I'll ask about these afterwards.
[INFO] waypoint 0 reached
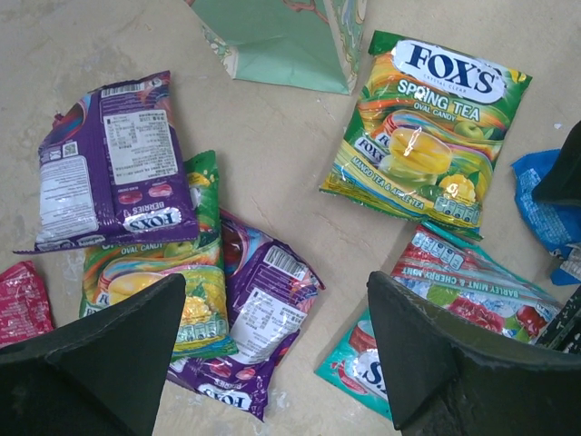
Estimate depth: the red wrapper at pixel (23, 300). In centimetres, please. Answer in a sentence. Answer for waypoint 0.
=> Seen from the camera, the red wrapper at pixel (23, 300) lies at a depth of 31.4 cm.
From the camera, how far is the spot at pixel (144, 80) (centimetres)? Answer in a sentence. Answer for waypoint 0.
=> Looking through the camera, the spot at pixel (144, 80) is about 30.8 cm away.
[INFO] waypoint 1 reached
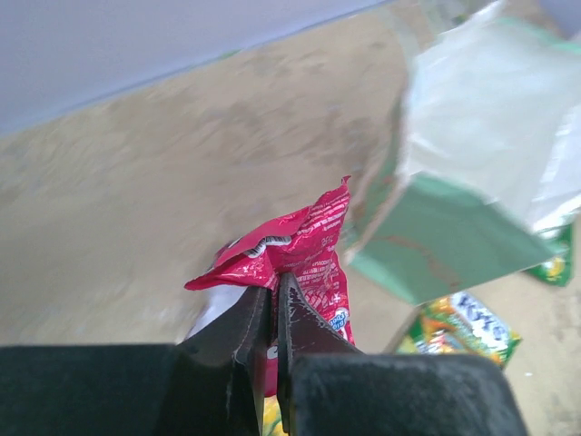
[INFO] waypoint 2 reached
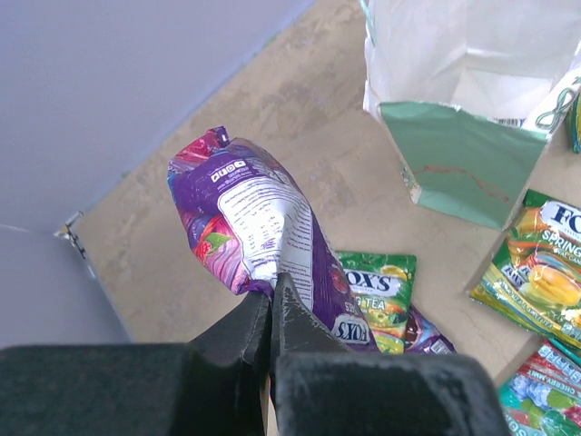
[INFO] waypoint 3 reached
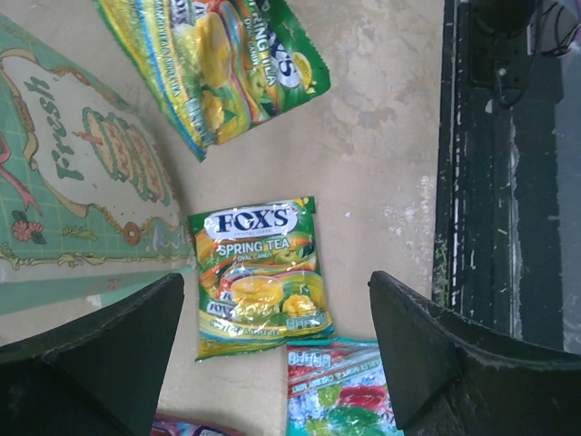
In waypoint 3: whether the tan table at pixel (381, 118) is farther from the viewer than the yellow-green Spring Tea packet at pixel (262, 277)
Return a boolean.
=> True
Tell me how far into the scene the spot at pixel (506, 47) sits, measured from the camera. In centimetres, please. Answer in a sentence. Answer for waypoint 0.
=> The estimated depth of the spot at pixel (506, 47) from the camera is 31.1 cm.
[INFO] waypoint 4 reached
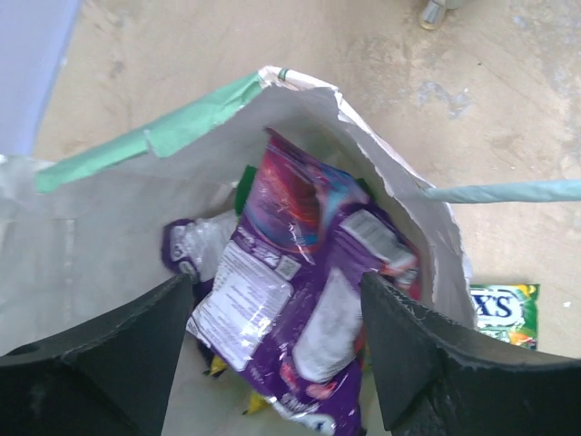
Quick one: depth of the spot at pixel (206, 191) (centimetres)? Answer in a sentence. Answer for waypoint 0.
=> The distance from the camera to the spot at pixel (206, 191) comes out to 29.4 cm.
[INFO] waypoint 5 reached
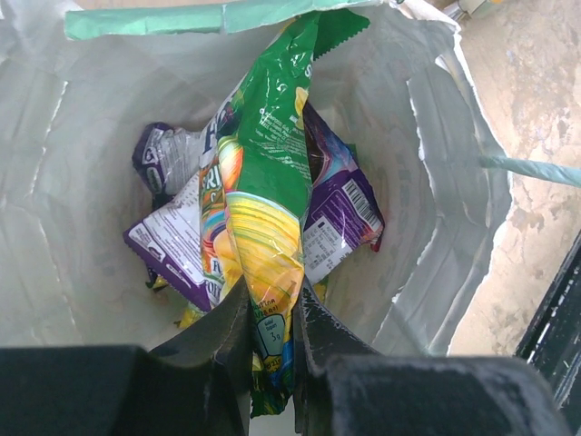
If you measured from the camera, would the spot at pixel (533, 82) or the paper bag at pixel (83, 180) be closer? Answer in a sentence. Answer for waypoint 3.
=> Between the spot at pixel (533, 82) and the paper bag at pixel (83, 180), the lens is nearest to the paper bag at pixel (83, 180).
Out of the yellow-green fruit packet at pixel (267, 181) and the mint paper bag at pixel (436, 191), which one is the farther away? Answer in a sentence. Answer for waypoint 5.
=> As for the yellow-green fruit packet at pixel (267, 181) and the mint paper bag at pixel (436, 191), the farther away is the mint paper bag.
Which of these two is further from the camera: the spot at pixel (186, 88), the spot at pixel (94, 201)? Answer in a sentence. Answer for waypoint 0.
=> Of the spot at pixel (186, 88) and the spot at pixel (94, 201), the camera is farther from the spot at pixel (186, 88).
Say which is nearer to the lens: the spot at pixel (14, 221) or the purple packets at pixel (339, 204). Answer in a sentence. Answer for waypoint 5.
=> The spot at pixel (14, 221) and the purple packets at pixel (339, 204) differ in depth, and the closer of them is the spot at pixel (14, 221).
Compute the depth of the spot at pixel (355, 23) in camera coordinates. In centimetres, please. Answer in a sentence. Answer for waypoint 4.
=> The spot at pixel (355, 23) appears at a camera distance of 39.1 cm.
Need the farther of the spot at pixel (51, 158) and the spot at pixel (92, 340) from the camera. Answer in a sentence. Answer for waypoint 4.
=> Between the spot at pixel (92, 340) and the spot at pixel (51, 158), the one that lies farther from the camera is the spot at pixel (51, 158).
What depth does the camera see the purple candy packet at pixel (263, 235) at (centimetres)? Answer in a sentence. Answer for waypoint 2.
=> Measured from the camera, the purple candy packet at pixel (263, 235) is 13.8 cm away.
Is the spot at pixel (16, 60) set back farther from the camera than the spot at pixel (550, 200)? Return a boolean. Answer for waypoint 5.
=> False
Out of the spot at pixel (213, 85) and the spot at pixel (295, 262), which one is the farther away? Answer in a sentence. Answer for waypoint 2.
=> As for the spot at pixel (213, 85) and the spot at pixel (295, 262), the farther away is the spot at pixel (213, 85).
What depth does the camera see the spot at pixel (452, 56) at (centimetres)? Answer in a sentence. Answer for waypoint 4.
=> The spot at pixel (452, 56) has a depth from the camera of 37.8 cm.
